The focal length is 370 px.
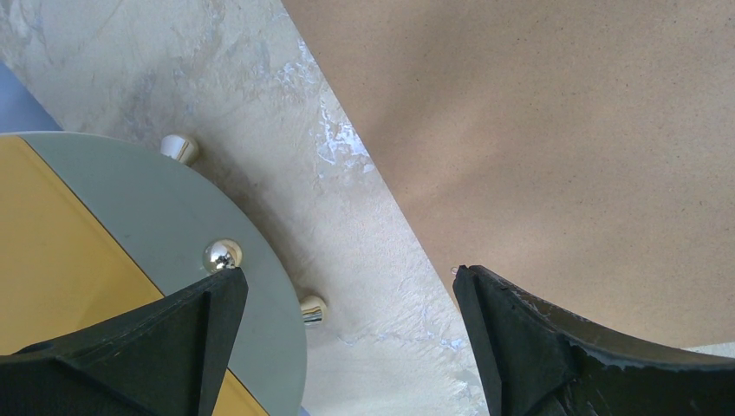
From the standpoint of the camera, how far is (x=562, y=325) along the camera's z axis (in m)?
0.084

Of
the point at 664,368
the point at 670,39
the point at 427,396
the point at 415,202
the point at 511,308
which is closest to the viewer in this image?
the point at 664,368

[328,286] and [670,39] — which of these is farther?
[328,286]

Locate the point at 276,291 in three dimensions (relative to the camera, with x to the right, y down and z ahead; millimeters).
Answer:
(-64, 53, 249)

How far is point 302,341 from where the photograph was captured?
0.827ft

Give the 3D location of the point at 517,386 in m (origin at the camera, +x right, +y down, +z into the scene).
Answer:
(0.039, 0.046, 0.098)

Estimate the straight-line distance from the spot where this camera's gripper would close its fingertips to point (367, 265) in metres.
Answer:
0.118

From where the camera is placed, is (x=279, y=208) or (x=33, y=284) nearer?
(x=33, y=284)

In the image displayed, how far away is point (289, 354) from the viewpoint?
9.42 inches

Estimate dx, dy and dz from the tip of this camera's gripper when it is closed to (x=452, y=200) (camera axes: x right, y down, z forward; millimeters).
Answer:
(55, -32, 73)

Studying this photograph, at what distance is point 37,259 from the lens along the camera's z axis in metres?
0.165

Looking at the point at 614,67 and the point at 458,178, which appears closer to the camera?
the point at 614,67

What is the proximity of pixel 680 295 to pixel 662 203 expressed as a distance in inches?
2.23

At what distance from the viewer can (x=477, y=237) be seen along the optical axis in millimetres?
227

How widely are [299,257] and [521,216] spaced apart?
162mm

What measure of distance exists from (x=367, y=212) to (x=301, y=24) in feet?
0.389

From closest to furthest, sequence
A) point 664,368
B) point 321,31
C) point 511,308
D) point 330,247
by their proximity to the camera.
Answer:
point 664,368 → point 511,308 → point 321,31 → point 330,247

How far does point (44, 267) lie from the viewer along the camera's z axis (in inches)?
6.53

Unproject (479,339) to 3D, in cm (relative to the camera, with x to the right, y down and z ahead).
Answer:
(3.9, 4.6, 13.5)

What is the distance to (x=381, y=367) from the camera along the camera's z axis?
30.6cm

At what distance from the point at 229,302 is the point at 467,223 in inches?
5.71

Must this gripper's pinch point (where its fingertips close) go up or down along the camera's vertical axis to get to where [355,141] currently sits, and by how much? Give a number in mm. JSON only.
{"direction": "up", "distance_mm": 68}

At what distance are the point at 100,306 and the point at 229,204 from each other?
9.7 centimetres

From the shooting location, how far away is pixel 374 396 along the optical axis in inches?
12.84

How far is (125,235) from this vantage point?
194mm

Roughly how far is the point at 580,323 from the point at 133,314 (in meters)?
0.110

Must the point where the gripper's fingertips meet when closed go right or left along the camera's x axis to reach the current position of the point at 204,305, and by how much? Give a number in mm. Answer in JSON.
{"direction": "left", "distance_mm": 43}
